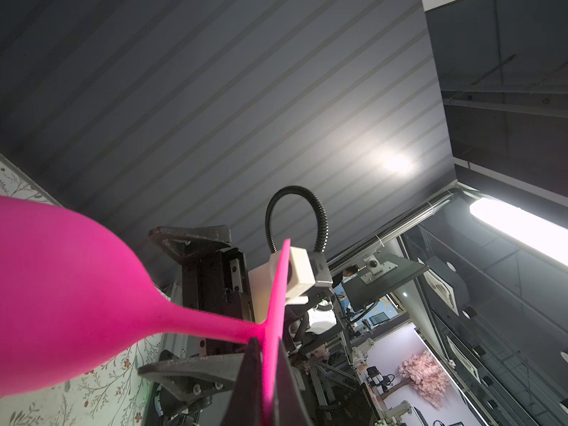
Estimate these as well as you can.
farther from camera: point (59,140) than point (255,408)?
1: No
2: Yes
2
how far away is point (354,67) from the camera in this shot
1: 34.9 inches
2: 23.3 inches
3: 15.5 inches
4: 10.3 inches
2
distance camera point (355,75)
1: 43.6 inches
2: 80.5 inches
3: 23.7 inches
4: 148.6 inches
3
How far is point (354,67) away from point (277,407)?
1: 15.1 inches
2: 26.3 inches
2
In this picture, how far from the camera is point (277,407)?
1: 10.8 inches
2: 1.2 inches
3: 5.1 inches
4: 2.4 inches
4
